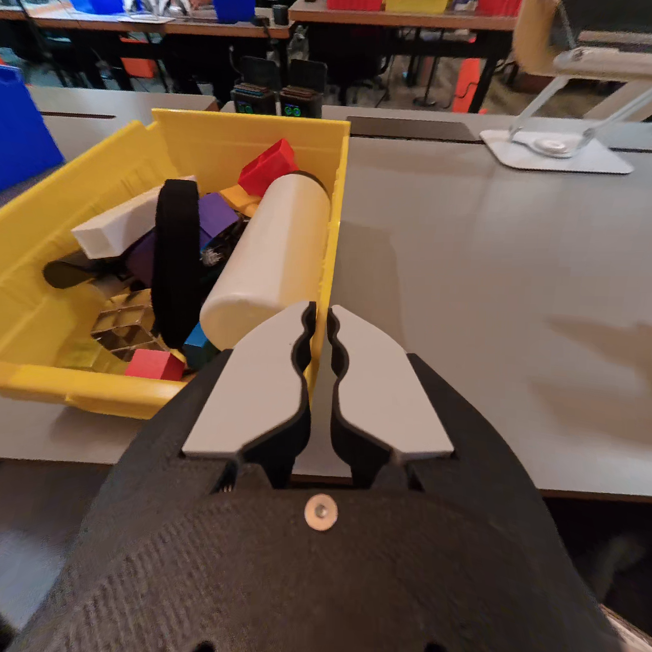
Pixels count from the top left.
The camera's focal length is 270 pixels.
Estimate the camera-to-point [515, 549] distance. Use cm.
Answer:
4.5 cm
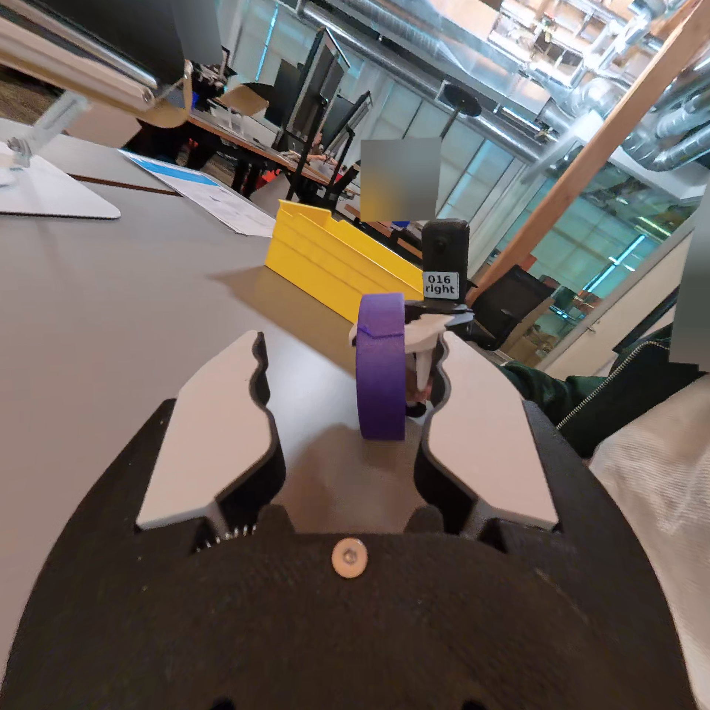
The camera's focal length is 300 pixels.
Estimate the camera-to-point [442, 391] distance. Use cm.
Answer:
9.5 cm
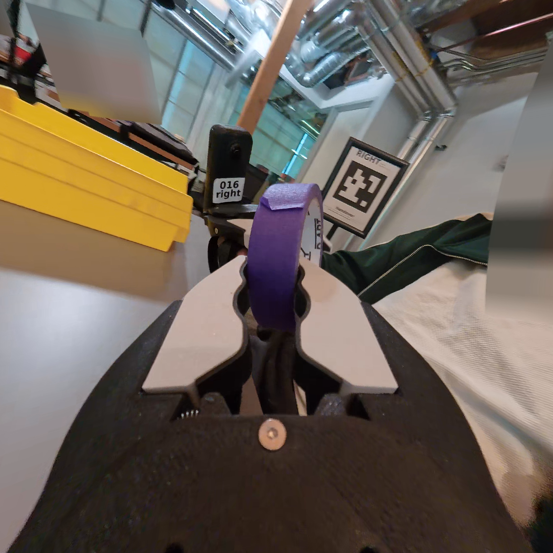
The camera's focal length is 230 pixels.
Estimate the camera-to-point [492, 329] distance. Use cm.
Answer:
26.5 cm
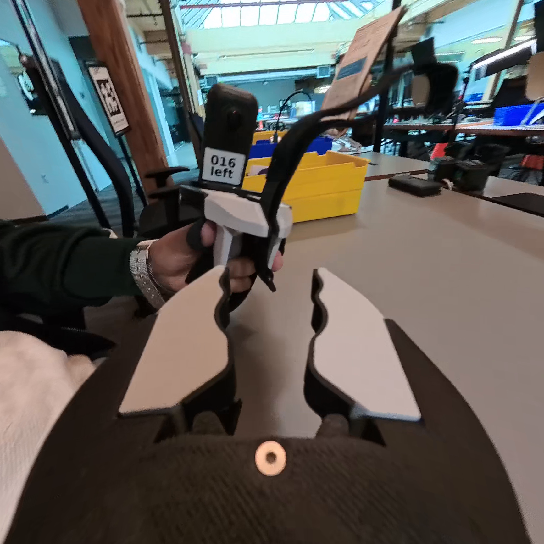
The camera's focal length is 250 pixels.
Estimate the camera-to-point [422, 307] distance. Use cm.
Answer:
27.7 cm
